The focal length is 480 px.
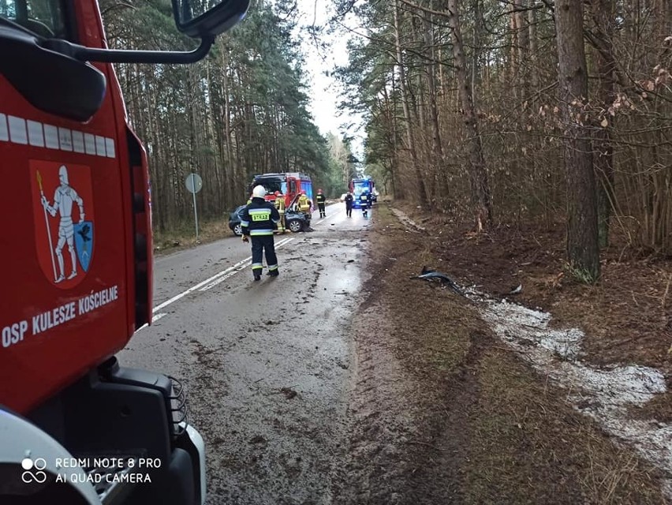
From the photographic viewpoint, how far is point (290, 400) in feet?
14.2

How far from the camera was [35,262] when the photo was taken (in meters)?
1.45

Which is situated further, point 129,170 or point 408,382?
point 408,382

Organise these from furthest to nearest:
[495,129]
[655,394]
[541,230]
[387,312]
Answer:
1. [541,230]
2. [495,129]
3. [387,312]
4. [655,394]

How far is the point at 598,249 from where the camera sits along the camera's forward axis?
726 centimetres

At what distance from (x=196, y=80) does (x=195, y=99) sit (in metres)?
1.47

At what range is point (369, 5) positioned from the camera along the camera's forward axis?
13531 millimetres

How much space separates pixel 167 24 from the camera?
1332 cm

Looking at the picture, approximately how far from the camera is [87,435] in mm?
1912

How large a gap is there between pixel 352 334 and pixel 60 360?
15.8 feet

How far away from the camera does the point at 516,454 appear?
334cm

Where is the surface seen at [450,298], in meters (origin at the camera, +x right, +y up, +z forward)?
(1.83, -0.74, 7.64)

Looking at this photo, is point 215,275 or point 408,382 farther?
point 215,275

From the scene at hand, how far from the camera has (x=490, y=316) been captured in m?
6.91

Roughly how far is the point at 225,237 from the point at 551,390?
55.3 ft

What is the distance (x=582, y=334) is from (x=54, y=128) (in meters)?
5.95

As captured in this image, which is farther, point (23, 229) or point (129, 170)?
point (129, 170)

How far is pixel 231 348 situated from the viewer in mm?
5730

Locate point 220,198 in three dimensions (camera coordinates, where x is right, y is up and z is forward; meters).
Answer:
(-8.60, 4.02, 35.72)

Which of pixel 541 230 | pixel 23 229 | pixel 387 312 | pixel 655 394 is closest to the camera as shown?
pixel 23 229

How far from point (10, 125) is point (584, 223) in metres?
7.49

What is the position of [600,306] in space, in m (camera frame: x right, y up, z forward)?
(3.52, -0.72, 6.39)

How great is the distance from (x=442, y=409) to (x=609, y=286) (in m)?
4.49
